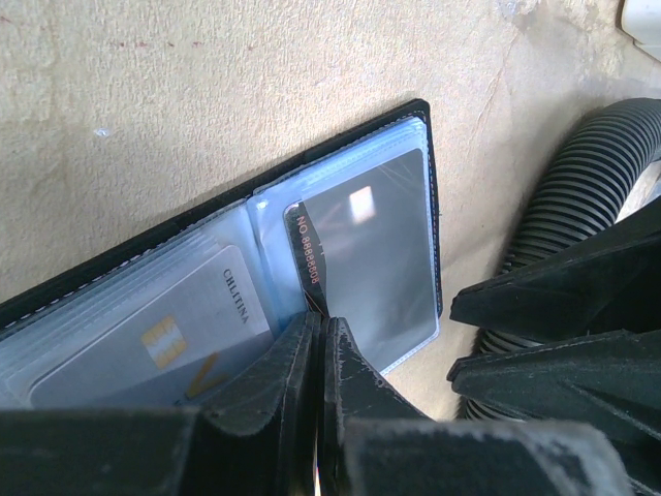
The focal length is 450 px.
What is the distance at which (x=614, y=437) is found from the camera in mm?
153

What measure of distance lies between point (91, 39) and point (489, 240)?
20.4 cm

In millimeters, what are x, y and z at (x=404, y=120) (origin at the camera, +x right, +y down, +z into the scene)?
(26, -44, 154)

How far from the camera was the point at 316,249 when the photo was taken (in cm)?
13.8

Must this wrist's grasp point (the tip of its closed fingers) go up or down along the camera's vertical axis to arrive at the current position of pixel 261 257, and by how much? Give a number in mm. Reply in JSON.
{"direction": "up", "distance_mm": 22}

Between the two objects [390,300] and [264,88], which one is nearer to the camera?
[264,88]

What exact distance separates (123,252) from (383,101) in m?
0.097

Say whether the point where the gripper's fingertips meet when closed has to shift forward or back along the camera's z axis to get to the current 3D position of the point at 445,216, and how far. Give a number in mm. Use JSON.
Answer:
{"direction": "forward", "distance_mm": 54}

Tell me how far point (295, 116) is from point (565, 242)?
0.176m

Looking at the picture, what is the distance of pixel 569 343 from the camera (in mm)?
145

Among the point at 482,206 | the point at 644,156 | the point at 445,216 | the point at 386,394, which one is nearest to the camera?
the point at 386,394

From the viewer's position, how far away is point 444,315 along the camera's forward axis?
227 mm

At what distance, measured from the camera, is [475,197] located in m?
0.216

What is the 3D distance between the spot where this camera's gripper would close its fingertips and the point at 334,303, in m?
0.008

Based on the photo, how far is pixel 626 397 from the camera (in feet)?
0.467

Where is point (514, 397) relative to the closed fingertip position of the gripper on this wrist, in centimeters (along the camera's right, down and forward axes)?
(6.8, 2.8, 0.7)

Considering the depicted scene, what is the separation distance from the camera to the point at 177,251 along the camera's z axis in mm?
108

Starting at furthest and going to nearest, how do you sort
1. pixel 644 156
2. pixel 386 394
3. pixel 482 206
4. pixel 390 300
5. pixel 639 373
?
pixel 644 156
pixel 482 206
pixel 390 300
pixel 639 373
pixel 386 394

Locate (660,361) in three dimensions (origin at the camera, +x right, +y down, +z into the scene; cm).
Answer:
(9.6, 3.3, 12.5)

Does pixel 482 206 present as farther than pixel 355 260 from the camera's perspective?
Yes

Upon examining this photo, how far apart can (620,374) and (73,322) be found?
0.153 meters

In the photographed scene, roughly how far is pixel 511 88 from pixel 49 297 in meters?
0.208

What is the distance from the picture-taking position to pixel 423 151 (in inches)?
6.17

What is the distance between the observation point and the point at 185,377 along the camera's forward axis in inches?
4.37

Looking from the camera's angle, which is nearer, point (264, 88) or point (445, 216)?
point (264, 88)

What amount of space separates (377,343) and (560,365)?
0.065 meters

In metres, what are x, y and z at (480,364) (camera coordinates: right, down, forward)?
(0.054, 0.041, 0.157)
